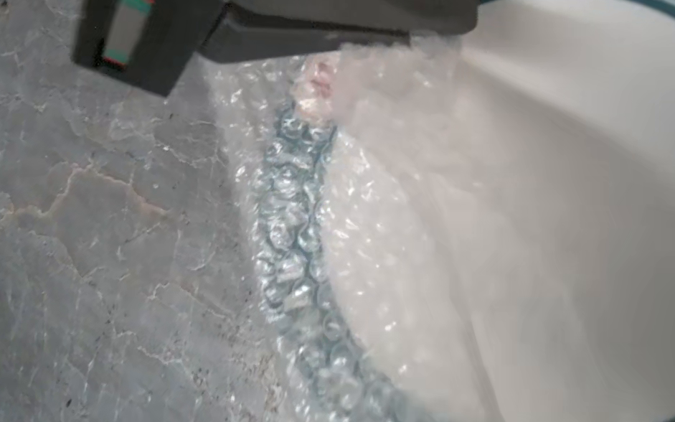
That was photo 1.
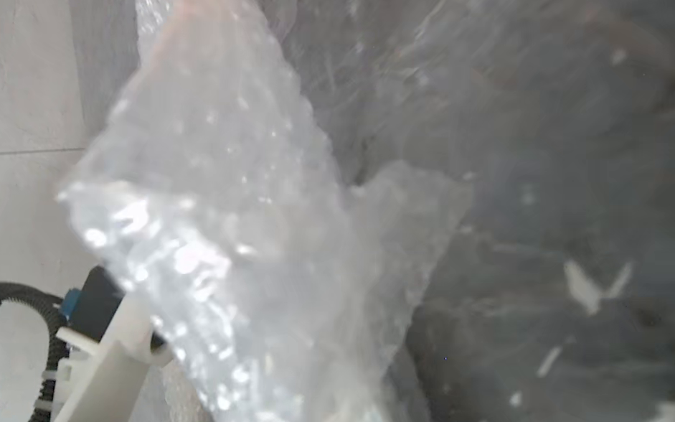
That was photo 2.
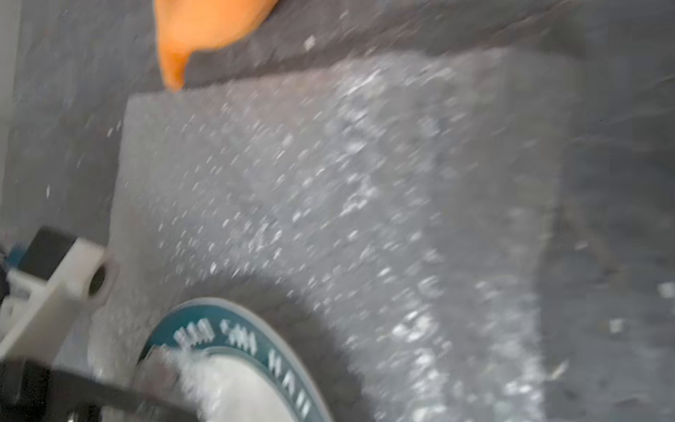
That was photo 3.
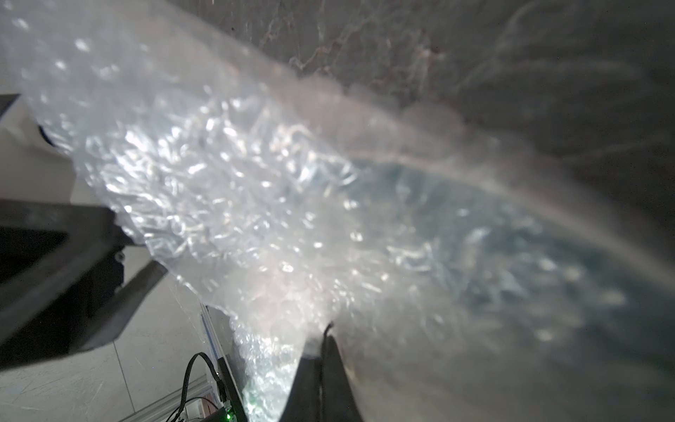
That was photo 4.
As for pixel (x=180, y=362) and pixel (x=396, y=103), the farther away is pixel (x=180, y=362).
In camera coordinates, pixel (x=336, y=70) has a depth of 84 mm.
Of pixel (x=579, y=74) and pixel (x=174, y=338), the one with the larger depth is pixel (x=174, y=338).
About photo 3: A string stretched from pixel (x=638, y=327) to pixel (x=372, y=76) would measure 126 mm.
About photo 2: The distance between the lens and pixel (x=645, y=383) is 88 mm.
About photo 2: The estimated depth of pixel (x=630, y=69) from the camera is 85 mm.
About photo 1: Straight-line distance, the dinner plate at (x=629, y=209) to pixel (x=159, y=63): 138 mm.
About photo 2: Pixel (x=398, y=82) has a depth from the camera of 129 mm.
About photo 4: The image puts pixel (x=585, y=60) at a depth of 44 mm.
